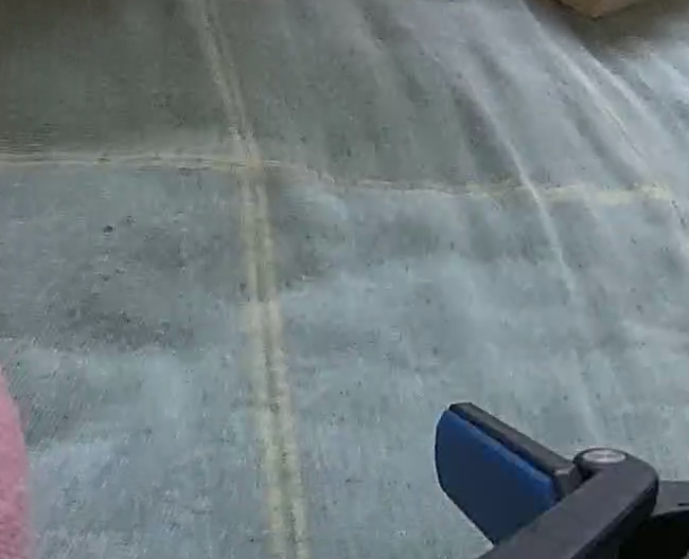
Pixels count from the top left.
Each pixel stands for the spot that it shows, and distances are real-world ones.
[INFO] measured distance point x=663, y=150 to point x=278, y=95: 0.152m
[INFO] estimated depth of point x=278, y=95: 0.252m
[INFO] point x=681, y=89 range from camera: 0.325m
[INFO] depth order point x=555, y=264 vs point x=280, y=13 - farther: point x=280, y=13
[INFO] point x=663, y=150 range from camera: 0.288m
[INFO] farther item, point x=584, y=491 vs point x=594, y=214: point x=594, y=214
[INFO] point x=555, y=264 to point x=594, y=214 straight line: 0.032m
